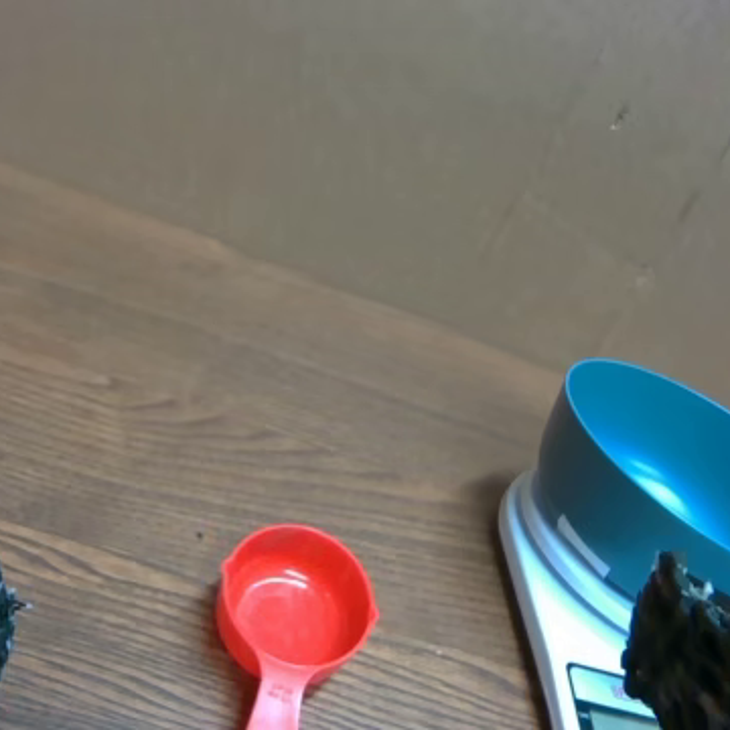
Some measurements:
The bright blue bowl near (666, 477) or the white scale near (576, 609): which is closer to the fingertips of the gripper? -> The white scale
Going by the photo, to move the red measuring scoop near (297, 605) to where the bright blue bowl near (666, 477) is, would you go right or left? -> Right
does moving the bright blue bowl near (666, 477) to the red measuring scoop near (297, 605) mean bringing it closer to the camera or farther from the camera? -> Closer
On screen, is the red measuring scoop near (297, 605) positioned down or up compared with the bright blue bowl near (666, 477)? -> Down
